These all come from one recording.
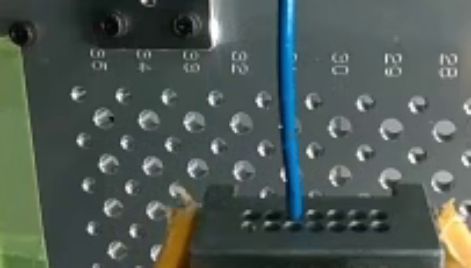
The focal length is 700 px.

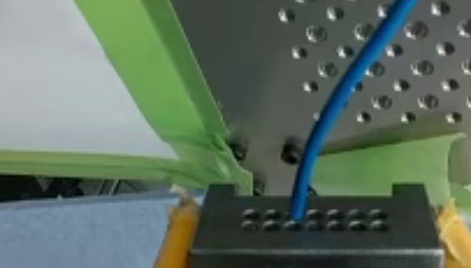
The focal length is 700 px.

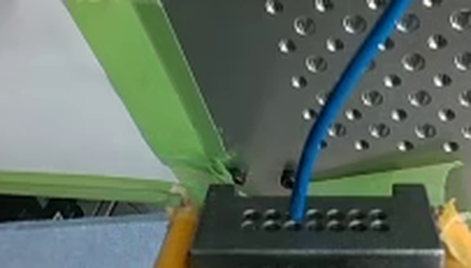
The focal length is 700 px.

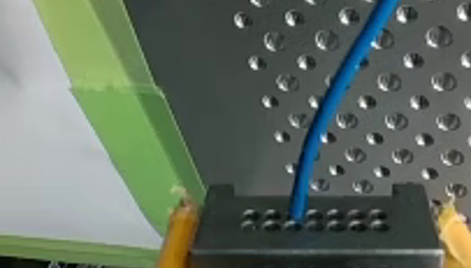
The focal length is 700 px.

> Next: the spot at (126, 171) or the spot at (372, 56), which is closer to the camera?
I'd say the spot at (372, 56).
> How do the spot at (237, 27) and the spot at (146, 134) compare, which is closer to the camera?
The spot at (237, 27) is in front.
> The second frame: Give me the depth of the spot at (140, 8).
29.8 cm.
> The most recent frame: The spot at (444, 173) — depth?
The depth is 28.2 cm.
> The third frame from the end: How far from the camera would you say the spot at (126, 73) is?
I'd estimate 33.6 cm.
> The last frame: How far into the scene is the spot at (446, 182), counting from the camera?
About 28.6 cm.
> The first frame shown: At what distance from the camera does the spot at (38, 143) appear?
Maybe 31.1 cm.
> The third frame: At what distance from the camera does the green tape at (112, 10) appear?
The green tape at (112, 10) sits about 29.8 cm away.
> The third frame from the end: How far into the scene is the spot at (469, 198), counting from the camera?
I'd say 33.2 cm.
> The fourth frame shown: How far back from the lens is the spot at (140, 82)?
I'd estimate 30.1 cm.
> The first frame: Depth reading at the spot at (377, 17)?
It's 25.2 cm away.
